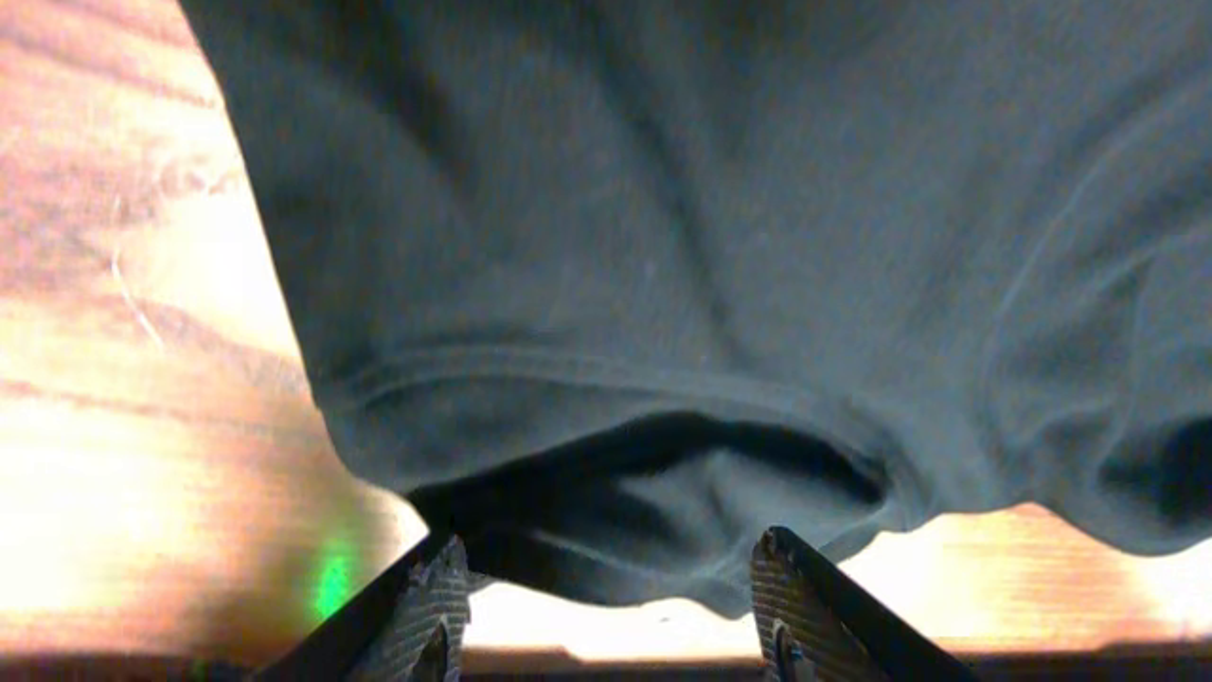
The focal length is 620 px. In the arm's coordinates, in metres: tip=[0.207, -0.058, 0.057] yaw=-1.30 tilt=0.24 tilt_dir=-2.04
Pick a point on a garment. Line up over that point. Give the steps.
Garment: pixel (758, 228)
Where the gripper would land: (559, 328)
Offset right in the picture ≈ 0.048 m
Offset up in the picture ≈ 0.021 m
Picture right, in the arm's axes = (cos(yaw), sin(yaw)) = (cos(-1.30), sin(-1.30)) = (0.267, -0.964)
Picture up, in the arm's axes = (-sin(yaw), cos(yaw)) = (0.964, 0.267)
Move = offset right × picture right + offset up × picture up = 0.048 × (0.267, -0.964) + 0.021 × (0.964, 0.267) = (0.033, -0.041) m
Goal = tip + move = (0.207, -0.058) + (0.033, -0.041) = (0.240, -0.099) m
Distance to move = √(0.033² + (-0.041)²) = 0.053 m
Lined up before moving (within 0.02 m)? 0.053 ≥ 0.02, so no
